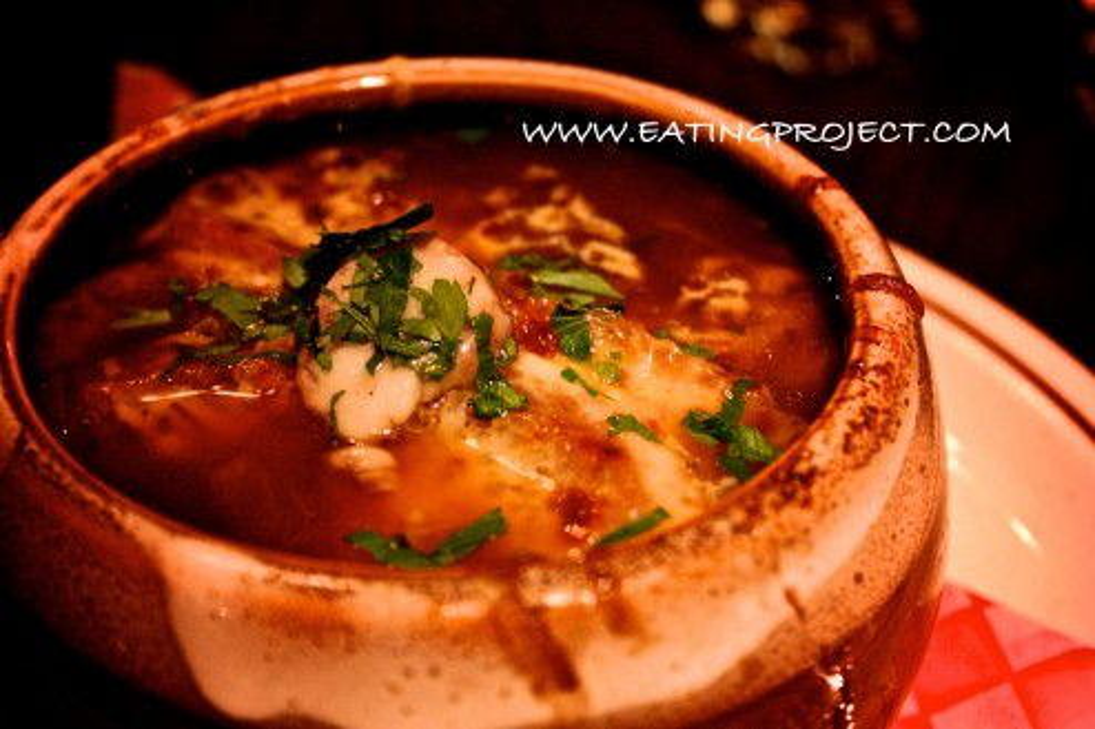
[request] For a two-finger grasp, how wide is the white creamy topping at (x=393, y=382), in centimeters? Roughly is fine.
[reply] I'd estimate 3 centimeters.
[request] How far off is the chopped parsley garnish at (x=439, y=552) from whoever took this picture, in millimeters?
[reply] Its depth is about 212 millimeters.
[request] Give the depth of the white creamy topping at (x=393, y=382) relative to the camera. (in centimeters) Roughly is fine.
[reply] Depth: 23 centimeters.
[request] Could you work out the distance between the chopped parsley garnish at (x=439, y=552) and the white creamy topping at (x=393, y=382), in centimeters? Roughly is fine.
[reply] They're about 3 centimeters apart.
